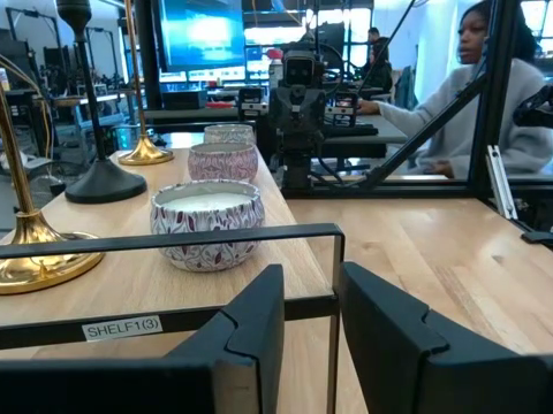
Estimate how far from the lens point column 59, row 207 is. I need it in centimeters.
Looks like 29.3 centimeters.
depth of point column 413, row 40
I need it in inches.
That's 188.0 inches.
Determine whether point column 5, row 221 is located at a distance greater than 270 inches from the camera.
No.
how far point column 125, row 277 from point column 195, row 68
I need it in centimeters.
Roughly 105.3 centimeters.
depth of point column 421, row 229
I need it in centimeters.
The camera is 60.8 centimeters from point column 421, row 229.
